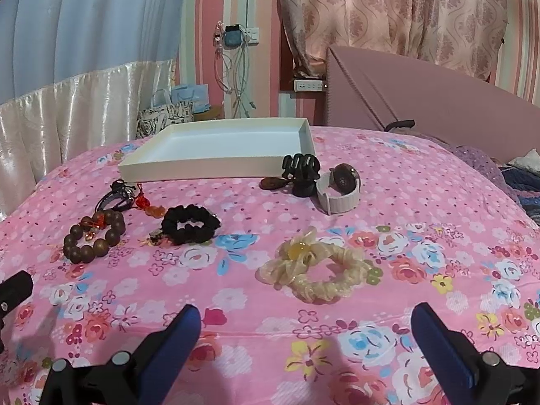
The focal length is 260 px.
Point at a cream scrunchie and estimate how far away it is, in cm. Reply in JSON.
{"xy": [302, 252], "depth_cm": 20.9}
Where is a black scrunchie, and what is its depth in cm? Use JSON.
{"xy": [180, 214], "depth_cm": 25.7}
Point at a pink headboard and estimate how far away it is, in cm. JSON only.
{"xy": [374, 89], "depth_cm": 111.1}
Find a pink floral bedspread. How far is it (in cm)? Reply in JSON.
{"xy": [295, 398], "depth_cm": 13.0}
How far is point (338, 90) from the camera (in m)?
1.099
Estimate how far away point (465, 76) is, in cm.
111.0
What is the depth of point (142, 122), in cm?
77.8
